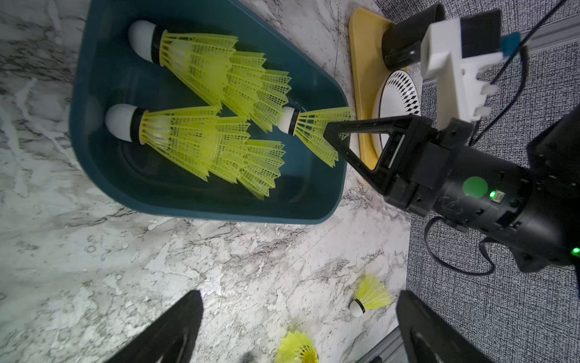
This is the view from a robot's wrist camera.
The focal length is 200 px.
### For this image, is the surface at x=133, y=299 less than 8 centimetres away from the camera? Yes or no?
No.

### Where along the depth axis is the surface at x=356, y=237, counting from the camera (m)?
I'd estimate 0.407 metres.

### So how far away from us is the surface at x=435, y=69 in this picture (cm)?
It's roughly 15.7 centimetres from the lens.

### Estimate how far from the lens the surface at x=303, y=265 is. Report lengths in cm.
That's 31.4 centimetres.

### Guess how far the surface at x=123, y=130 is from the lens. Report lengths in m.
Looks like 0.150 metres.

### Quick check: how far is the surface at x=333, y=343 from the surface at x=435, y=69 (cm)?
42.1 centimetres

